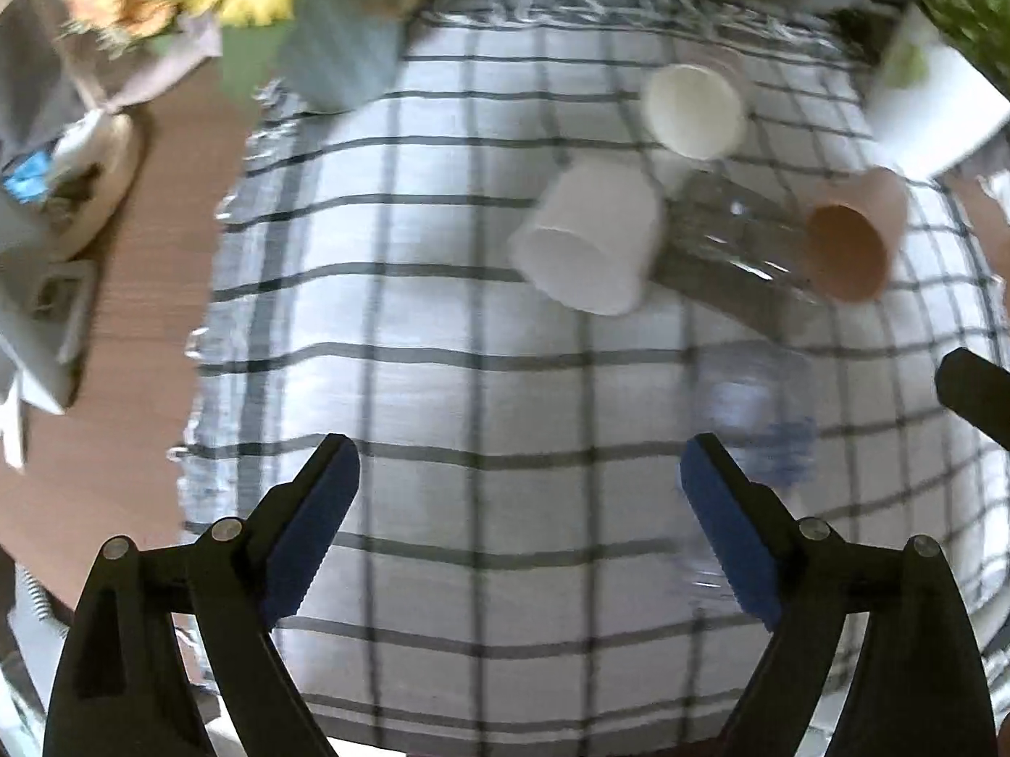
If the gripper fingers can only open to 5 centimeters, is the white cup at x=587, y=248 too wide to fit between them? Answer: yes
The white cup at x=587, y=248 needs to end up where the cloth at x=498, y=582 is; how far left/right, up/down and forward/back should it go by the camera's axes? A rough figure will do. Answer: 4 centimeters to the left, 17 centimeters down and 0 centimeters forward
